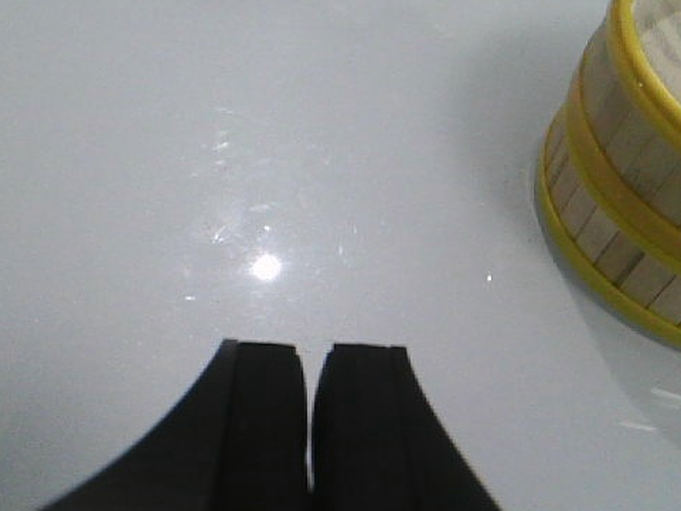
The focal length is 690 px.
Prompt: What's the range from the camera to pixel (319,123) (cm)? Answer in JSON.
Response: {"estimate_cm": 46.6}

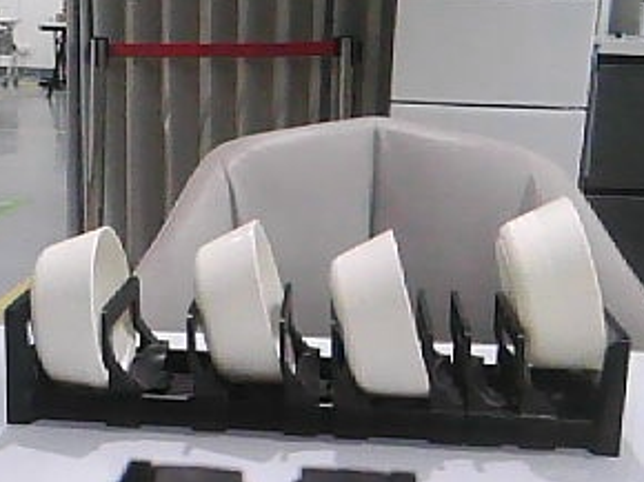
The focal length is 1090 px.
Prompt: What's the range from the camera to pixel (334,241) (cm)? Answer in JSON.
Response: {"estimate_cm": 104.6}

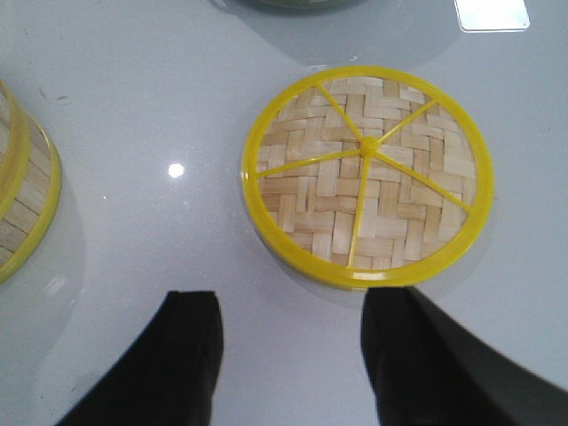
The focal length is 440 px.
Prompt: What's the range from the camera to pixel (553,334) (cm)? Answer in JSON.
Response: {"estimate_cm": 34.8}

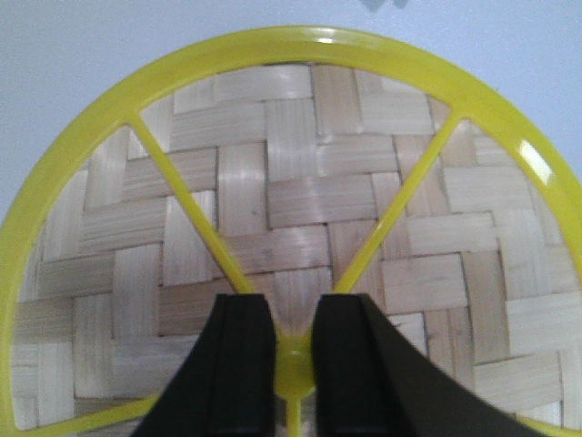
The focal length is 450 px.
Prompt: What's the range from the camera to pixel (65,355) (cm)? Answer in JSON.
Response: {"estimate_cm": 13.3}

